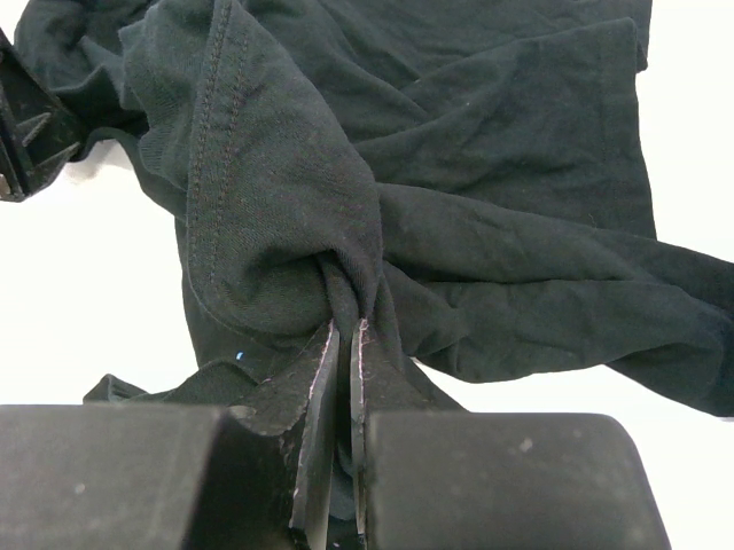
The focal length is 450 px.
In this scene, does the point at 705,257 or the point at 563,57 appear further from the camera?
the point at 563,57

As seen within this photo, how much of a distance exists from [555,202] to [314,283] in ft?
0.660

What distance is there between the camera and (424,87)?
0.282 metres

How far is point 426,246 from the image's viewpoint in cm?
24.0

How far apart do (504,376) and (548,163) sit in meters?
0.136

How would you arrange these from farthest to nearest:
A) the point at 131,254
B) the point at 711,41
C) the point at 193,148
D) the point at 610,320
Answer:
the point at 711,41 → the point at 131,254 → the point at 610,320 → the point at 193,148

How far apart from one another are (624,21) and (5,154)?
35.8 cm

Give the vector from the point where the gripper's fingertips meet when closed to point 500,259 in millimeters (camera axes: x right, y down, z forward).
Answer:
(78, -29, 94)

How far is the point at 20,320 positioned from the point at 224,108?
0.237 metres

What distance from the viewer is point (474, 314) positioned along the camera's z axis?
243 millimetres

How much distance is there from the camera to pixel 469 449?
33 mm

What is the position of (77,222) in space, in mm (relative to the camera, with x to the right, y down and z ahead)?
(-184, -38, 283)

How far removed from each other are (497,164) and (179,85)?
191mm

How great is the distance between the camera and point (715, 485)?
240 millimetres

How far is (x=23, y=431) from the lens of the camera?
3.3 centimetres

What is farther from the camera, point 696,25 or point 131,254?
point 696,25

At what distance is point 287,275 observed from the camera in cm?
12.9

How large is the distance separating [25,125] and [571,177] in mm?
300

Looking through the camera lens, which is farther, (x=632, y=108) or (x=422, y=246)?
(x=632, y=108)

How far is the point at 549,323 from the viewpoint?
241mm

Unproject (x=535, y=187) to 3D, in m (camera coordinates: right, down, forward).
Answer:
(0.104, -0.059, 0.277)

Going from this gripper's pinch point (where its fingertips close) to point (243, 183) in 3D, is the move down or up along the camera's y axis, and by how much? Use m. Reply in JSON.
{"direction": "up", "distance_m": 0.043}

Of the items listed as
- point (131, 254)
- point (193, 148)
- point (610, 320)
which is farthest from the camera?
point (131, 254)

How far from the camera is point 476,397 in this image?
253 mm

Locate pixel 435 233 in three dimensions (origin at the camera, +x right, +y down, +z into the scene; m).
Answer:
(0.036, -0.026, 0.242)

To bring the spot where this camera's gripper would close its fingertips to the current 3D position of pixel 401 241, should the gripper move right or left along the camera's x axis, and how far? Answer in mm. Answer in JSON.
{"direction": "right", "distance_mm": 25}

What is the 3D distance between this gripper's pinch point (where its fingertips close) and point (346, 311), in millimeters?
25
